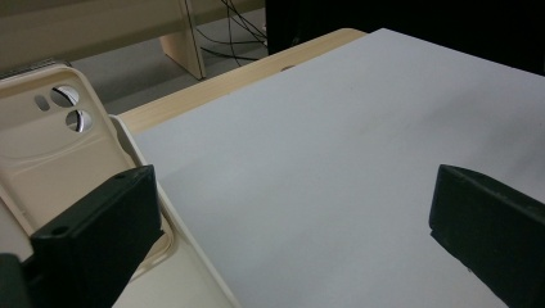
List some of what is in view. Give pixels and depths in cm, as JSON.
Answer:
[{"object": "phone case", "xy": [45, 161], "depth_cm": 20.8}]

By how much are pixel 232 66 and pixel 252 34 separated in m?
0.52

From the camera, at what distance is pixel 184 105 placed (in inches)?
17.96

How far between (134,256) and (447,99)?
0.45 metres

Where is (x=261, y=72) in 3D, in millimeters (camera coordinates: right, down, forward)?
(-20, -154, 526)

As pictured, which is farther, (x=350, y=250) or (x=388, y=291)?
(x=350, y=250)

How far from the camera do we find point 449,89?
1.390ft

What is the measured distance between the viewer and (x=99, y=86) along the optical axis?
1.81 m

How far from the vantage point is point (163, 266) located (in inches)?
9.39

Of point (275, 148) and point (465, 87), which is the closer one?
point (275, 148)

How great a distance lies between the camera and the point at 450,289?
0.22m

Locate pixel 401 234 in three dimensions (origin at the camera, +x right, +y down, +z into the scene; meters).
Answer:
(0.119, 0.074, 0.255)

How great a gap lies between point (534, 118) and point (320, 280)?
36.7cm

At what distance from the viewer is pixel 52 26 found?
1.23 m

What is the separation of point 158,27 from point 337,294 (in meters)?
1.66

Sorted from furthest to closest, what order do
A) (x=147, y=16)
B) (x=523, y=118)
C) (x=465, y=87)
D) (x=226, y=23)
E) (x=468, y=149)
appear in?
(x=226, y=23)
(x=147, y=16)
(x=465, y=87)
(x=523, y=118)
(x=468, y=149)

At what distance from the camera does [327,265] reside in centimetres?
23.7

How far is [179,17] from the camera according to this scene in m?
1.53
